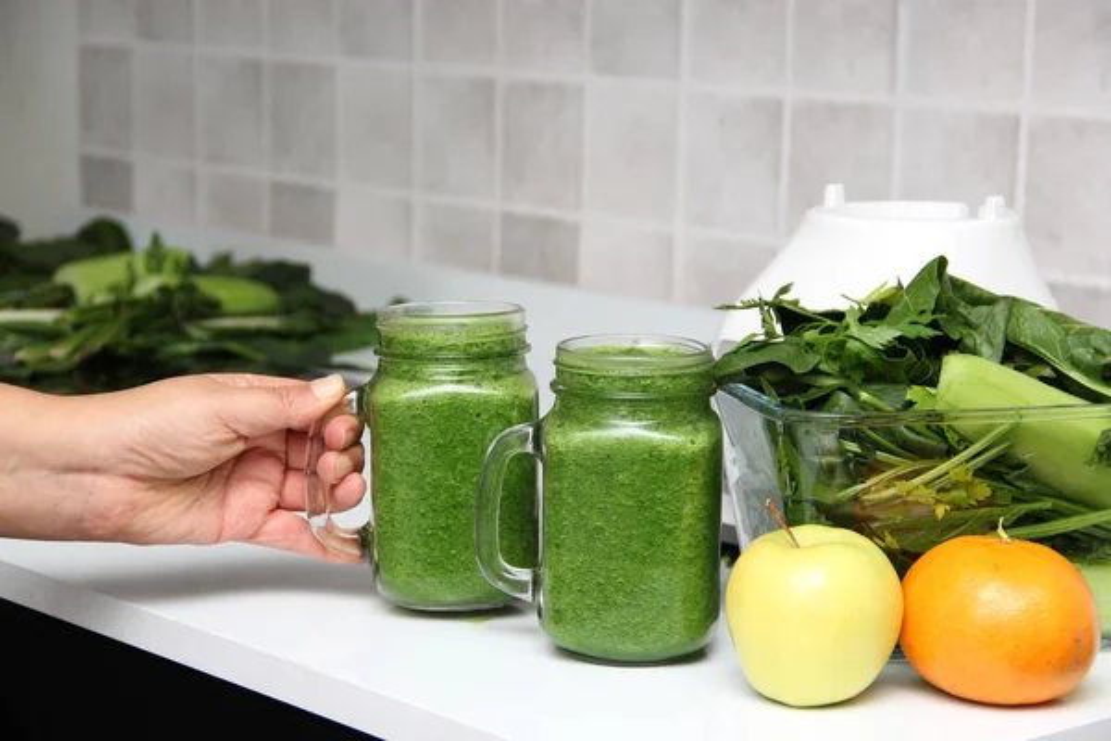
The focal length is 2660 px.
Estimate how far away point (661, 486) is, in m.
1.072
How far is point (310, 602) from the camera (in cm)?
117.9
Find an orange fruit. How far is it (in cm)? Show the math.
Position in the image: (998, 621)
Opposite edges: (904, 597), (1098, 645)
Size in pixels = √((1098 - 904)² + (645 - 597)²) = 200 px
True size ≈ 7.8 cm
Depth = focal length · true size / size in pixels = 2660 · 7.8 / 200 = 103.7 cm
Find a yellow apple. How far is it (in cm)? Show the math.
Position in the image: (813, 614)
Opposite edges: (800, 706), (824, 527)
Size in pixels = √((824 - 800)² + (706 - 527)²) = 181 px
True size ≈ 7.0 cm
Depth = focal length · true size / size in pixels = 2660 · 7.0 / 181 = 102.9 cm
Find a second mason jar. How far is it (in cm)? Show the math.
Position in the image: (617, 502)
Opposite edges: (610, 658), (628, 336)
Size in pixels = √((628 - 610)² + (658 - 336)²) = 323 px
True size ≈ 13.1 cm
Depth = focal length · true size / size in pixels = 2660 · 13.1 / 323 = 107.9 cm
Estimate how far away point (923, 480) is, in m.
1.060
